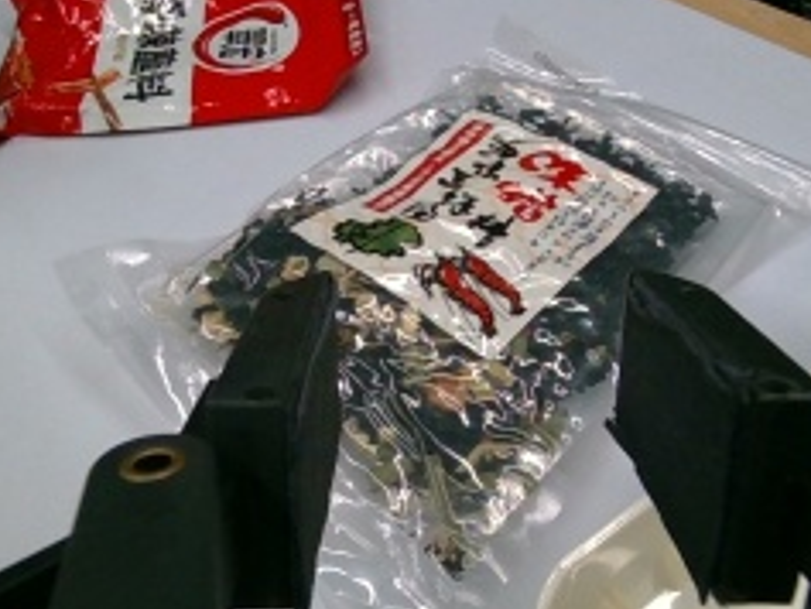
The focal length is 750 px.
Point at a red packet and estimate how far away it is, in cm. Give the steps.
Location: (234, 46)
Edges: (5, 64), (360, 12)
Size in pixels = √((360 − 5)² + (64 − 12)²) = 359 px
True size ≈ 19.9 cm
Distance = focal length × true size ÷ size in pixels = 750 × 19.9 ÷ 359 = 41.6 cm
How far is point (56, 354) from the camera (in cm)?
29.3
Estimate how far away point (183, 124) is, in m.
0.394
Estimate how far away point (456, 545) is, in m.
0.217
